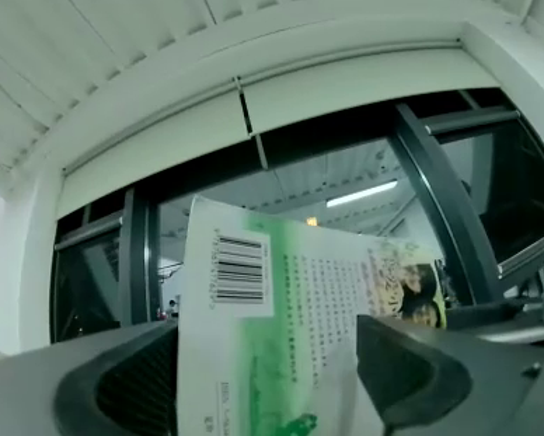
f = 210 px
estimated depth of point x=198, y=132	44.6 inches
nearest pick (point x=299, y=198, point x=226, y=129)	point x=226, y=129
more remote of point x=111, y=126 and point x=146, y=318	point x=111, y=126
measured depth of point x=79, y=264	45.2 inches
